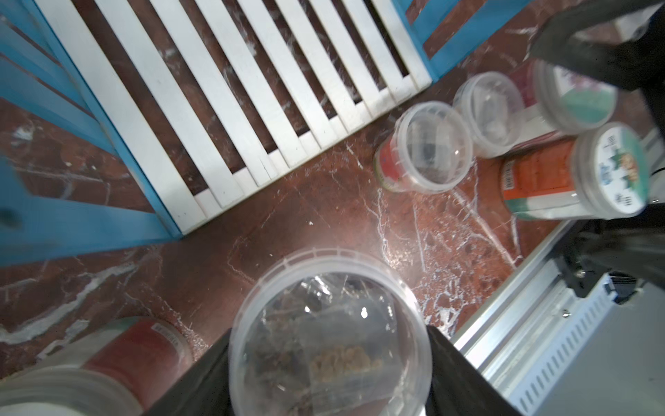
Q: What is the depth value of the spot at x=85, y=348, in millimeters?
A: Depth: 130 millimeters.
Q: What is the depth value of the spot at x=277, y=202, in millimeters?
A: Depth: 212 millimeters.
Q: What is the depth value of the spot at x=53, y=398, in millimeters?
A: Depth: 99 millimeters.
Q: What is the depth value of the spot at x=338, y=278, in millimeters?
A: Depth: 80 millimeters.
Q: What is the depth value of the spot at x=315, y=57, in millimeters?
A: Depth: 213 millimeters.
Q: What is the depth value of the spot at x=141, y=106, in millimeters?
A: Depth: 181 millimeters.
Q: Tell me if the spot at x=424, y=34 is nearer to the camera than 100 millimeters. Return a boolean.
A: False
